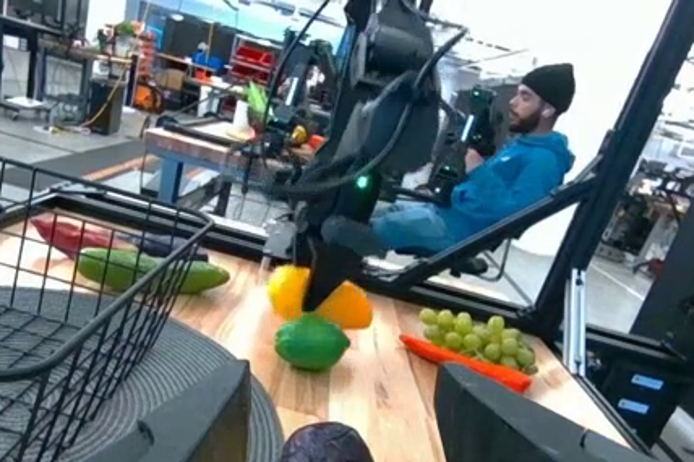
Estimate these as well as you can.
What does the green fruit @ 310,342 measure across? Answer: 5.7 centimeters, roughly.
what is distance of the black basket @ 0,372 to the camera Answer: About 17.7 centimeters.
